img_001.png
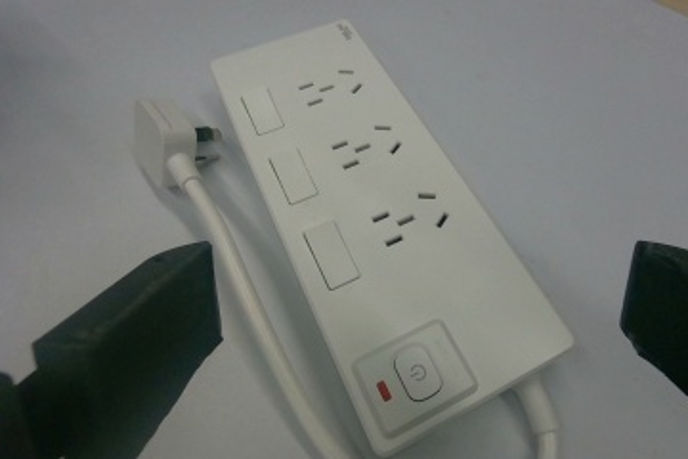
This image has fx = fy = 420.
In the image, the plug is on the left.
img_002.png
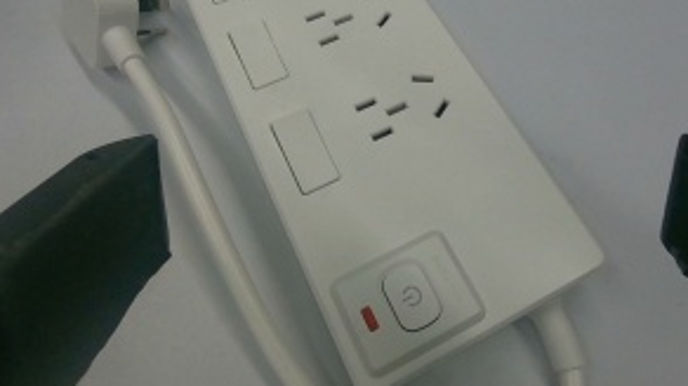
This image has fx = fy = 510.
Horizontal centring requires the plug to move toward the right.
